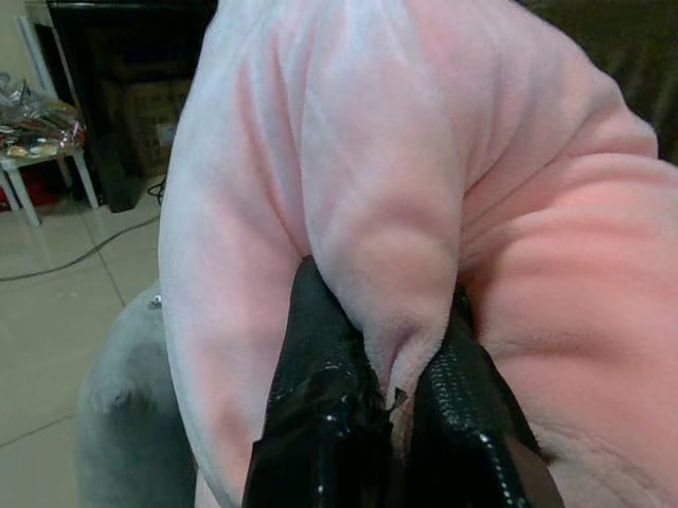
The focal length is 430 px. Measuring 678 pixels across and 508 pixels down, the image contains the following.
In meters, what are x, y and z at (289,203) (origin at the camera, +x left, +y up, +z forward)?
(0.012, 0.011, 0.102)

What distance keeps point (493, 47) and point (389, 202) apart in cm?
4.1

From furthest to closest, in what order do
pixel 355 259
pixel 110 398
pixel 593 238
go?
pixel 110 398, pixel 593 238, pixel 355 259

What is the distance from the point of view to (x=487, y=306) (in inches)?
3.80

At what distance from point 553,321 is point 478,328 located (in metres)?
0.016

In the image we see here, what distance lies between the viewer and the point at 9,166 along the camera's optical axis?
137.4 centimetres

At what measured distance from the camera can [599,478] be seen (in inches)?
2.69

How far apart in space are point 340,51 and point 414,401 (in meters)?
0.062

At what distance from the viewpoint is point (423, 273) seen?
6.6 cm

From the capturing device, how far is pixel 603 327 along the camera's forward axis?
0.259 feet

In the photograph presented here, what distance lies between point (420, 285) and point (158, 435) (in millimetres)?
462

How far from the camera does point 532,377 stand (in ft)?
0.263

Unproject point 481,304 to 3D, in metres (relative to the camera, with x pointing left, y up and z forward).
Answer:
(-0.032, -0.012, 0.098)

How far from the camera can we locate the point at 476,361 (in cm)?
6.2

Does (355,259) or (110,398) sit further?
(110,398)

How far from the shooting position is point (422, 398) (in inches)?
2.40

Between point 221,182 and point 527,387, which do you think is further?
point 221,182

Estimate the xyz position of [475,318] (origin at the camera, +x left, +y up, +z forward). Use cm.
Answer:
(-3.0, -1.5, 9.7)

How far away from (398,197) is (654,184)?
0.247 ft

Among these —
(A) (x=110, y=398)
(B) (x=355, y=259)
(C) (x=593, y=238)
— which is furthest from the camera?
(A) (x=110, y=398)

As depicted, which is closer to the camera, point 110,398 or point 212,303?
point 212,303

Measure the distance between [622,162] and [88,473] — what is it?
1.734 ft

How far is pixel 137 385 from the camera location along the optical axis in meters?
0.425
